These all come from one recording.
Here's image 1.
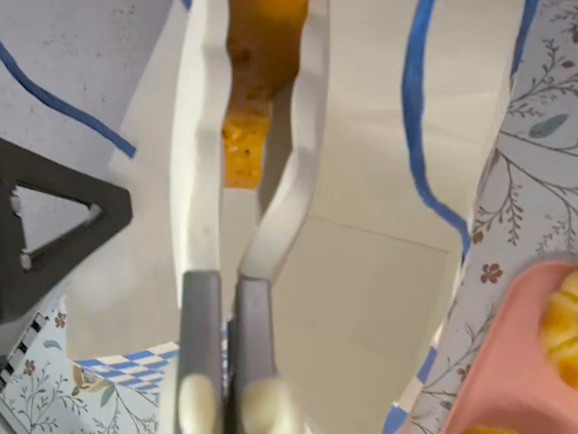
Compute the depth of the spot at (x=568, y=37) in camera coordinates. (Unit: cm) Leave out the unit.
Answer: 54.4
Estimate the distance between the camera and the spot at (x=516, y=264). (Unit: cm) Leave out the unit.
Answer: 47.8
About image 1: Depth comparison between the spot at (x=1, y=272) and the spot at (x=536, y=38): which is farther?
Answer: spot at (x=536, y=38)
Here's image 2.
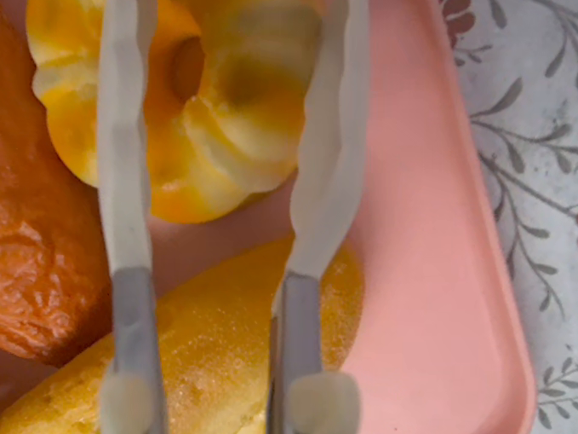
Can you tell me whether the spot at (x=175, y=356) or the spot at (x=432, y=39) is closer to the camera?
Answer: spot at (x=175, y=356)
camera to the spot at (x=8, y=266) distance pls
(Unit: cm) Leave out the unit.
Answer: 17.0
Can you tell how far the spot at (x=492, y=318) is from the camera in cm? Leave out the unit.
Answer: 18.7
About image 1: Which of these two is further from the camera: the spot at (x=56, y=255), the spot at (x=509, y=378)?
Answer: spot at (x=509, y=378)
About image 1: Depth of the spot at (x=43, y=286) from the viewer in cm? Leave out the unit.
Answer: 22.2
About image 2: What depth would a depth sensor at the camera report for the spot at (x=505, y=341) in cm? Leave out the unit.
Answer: 18.5
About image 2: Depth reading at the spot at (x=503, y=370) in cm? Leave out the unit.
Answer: 18.7
